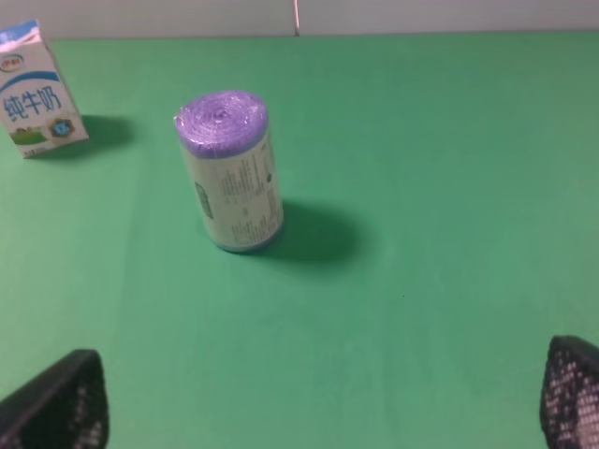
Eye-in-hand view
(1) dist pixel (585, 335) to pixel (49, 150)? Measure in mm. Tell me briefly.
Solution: ~494 mm
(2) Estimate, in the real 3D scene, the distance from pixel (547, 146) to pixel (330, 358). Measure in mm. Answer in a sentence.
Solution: The distance is about 288 mm.
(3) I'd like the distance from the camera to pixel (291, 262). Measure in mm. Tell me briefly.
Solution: 456 mm.
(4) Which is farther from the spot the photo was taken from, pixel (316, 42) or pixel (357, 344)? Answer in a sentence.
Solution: It would be pixel (316, 42).
